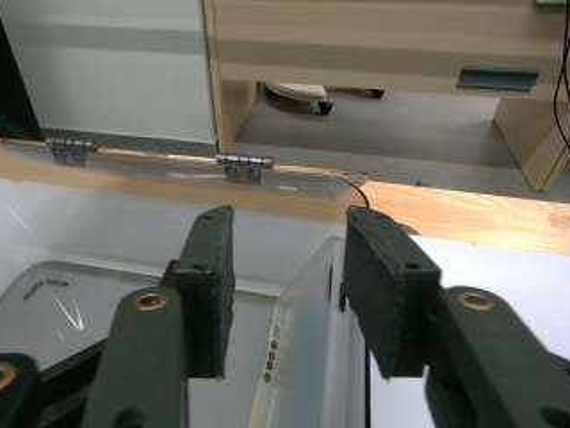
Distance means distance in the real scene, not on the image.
Query: Please give distance of pixel 31,252 from pixel 82,56. Reply in plain English.
Result: Pixel 31,252 and pixel 82,56 are 4.4 ft apart.
Query: I need to know: is pixel 378,314 nearer the camera than pixel 82,56 is? (Y/N)
Result: Y.
Query: Checking: how far is pixel 107,22 from pixel 378,314? Reply in plain English.
Result: distance from pixel 107,22 to pixel 378,314 is roughly 4.8 ft
Query: Is pixel 276,380 less than 1.4 ft out from the lens? (Y/N)
Result: Y.
Query: Measure how far pixel 38,79 and pixel 276,380 are from each other. Reply in plain English.
Result: A straight line from pixel 38,79 to pixel 276,380 would be 5.4 ft long.
Query: How much more depth does pixel 107,22 have than pixel 31,252? Reply in plain English.
Result: The range offset of pixel 107,22 beyond pixel 31,252 is 3.2 ft.
Query: Estimate depth: pixel 38,79. Reply in plain English.
Result: Seen from the camera, pixel 38,79 lies at a depth of 4.6 ft.
